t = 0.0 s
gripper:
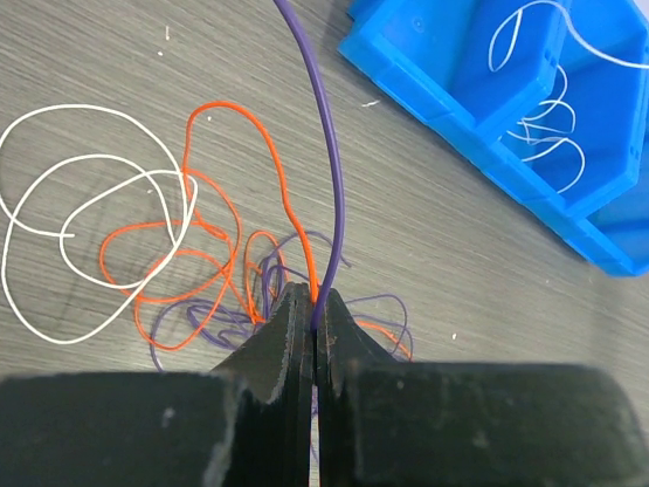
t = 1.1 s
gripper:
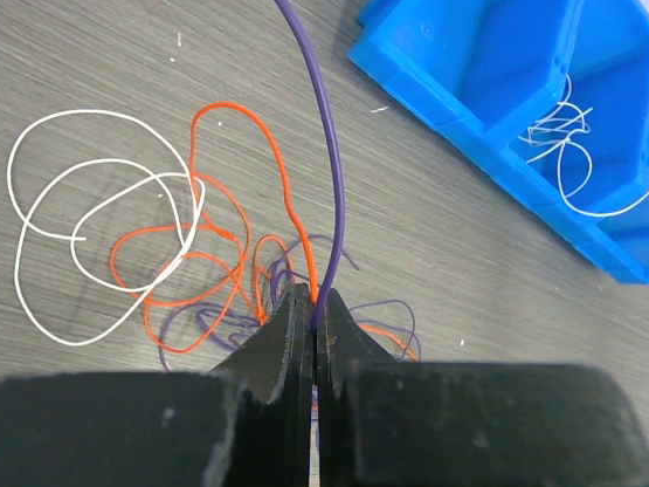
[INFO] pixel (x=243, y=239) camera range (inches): 13.6
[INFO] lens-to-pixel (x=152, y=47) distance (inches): 12.8
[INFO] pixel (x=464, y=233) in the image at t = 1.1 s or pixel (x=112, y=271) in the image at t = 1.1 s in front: pixel (x=112, y=271) in the image at t = 1.1 s
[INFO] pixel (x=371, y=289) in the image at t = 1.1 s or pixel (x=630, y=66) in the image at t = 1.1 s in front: pixel (x=371, y=289) in the image at t = 1.1 s
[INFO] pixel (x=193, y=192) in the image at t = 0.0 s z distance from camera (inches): 13.0
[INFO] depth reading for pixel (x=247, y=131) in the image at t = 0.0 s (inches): 14.1
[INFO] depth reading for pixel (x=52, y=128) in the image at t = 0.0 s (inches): 11.3
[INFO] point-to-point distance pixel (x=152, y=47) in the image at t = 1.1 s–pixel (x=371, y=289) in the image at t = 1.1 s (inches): 10.1
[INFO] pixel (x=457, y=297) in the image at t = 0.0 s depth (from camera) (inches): 18.2
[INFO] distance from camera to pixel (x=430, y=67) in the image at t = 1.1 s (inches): 18.4
